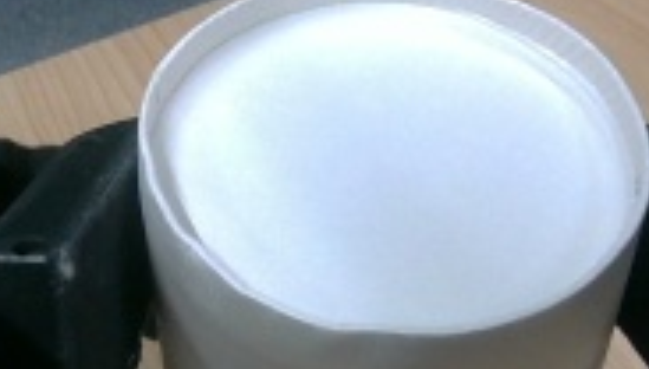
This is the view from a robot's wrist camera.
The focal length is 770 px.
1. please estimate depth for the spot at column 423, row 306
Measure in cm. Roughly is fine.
Around 7 cm.
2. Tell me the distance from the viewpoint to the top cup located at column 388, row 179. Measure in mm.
Around 81 mm.
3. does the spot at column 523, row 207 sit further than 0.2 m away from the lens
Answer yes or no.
No.
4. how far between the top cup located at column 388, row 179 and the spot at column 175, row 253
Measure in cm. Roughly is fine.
Around 2 cm.
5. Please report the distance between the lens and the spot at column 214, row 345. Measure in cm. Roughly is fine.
Around 8 cm.
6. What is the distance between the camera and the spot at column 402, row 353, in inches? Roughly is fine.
Around 3 in.
